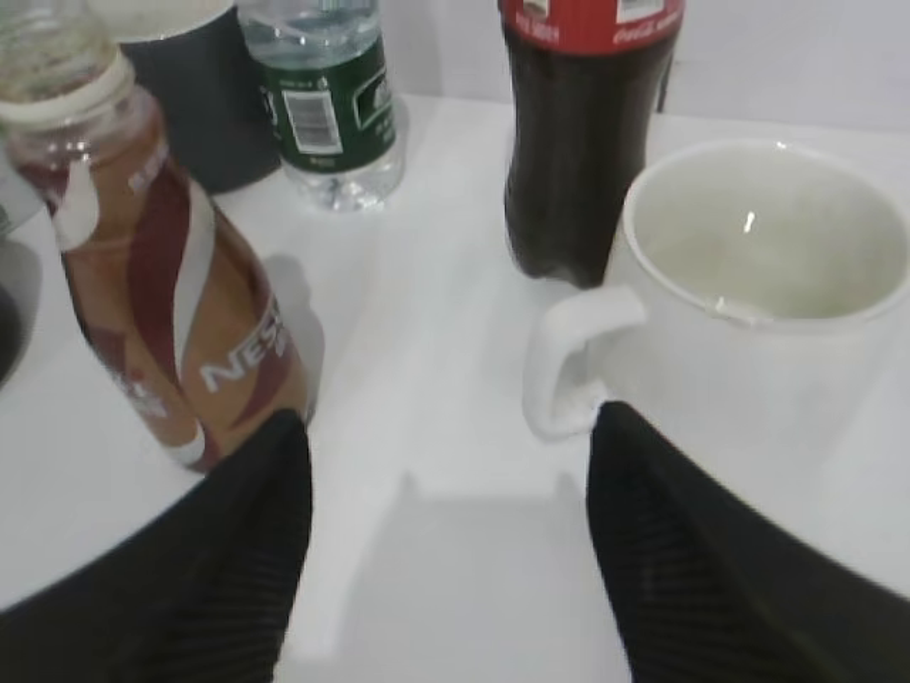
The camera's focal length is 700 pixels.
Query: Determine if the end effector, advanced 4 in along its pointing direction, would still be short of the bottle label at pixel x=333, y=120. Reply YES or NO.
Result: YES.
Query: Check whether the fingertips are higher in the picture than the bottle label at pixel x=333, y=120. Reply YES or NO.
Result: NO.
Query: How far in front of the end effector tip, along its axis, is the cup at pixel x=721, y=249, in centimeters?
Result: 12.4 cm.
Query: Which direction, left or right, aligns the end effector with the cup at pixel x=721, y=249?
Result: Right.
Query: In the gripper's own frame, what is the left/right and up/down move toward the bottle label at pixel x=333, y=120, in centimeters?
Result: Left: 4.7 cm, up: 2.5 cm.
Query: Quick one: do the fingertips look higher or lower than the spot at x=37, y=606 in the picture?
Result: Higher.
